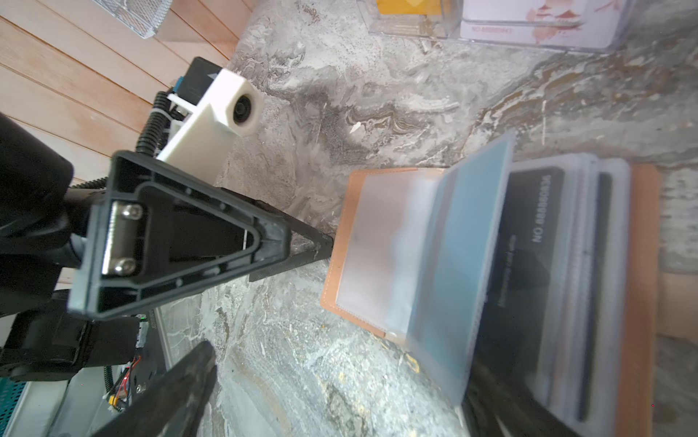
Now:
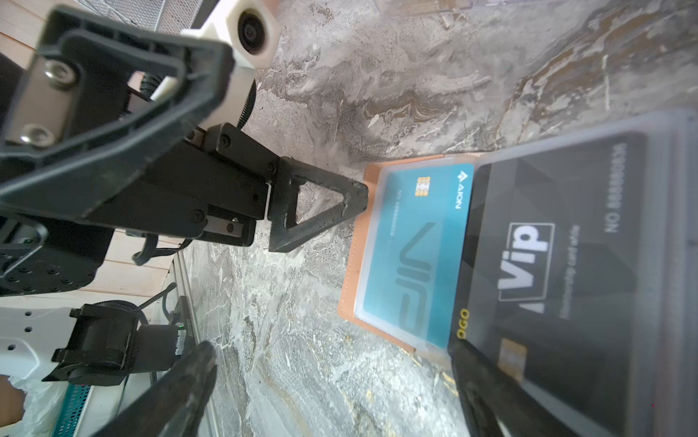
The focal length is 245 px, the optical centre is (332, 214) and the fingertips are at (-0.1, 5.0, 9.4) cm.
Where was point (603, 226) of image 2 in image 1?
[531, 237]
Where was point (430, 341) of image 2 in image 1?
[397, 327]
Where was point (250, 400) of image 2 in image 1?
[222, 389]
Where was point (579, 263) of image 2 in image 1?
[513, 264]
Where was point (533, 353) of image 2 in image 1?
[480, 336]
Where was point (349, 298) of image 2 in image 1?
[331, 290]
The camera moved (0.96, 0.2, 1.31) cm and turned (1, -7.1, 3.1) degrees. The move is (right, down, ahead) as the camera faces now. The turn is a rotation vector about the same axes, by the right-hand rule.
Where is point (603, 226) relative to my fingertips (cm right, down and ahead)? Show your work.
In image 1: (531, 237)
Lens distortion: small
Corrected for the turn = (531, 237) rotated by (-1, 7.1, -3.1) degrees = (589, 231)
Disparity in x = 589 − 603 = -14 px
Pixels from centre = 589 − 332 = 257 px
Depth = (focal length × move right − pixels from centre × move ahead) / disparity = (245 × 0.96 − 257 × 1.31) / (-14) = (235.2 − 336.67) / (-14) = -101.47 / (-14) = 7.2 cm
Right of the camera = (x − centre x) × depth / focal length = (603 − 332) × 7.2 / 245 = 8.0 cm
Down from the camera = (y − centre y) × depth / focal length = (226 − 214) × 7.2 / 245 = 0.4 cm
Offset = (right, down, depth) − fingertips = (8.0, 0.4, 7.2) − (-0.1, 5.0, 9.4) = (8.1, -4.6, -2.2) cm
Is that point where the fingertips would close? no
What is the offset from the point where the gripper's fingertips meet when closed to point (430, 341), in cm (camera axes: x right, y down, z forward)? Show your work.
In image 1: (397, 327)
Lens distortion: small
Corrected for the turn = (397, 327) rotated by (-1, 7.1, -3.1) degrees = (438, 333)
Disparity in x = 438 − 430 = 8 px, too small to triangulate
Depth ≈ 11.6 cm
Right of the camera ≈ 4.7 cm
Down from the camera ≈ 5.7 cm
Offset = (right, down, depth) − fingertips = (4.7, 5.7, 11.6) − (-0.1, 5.0, 9.4) = (4.8, 0.7, 2.2) cm
Is that point where the fingertips would close? no
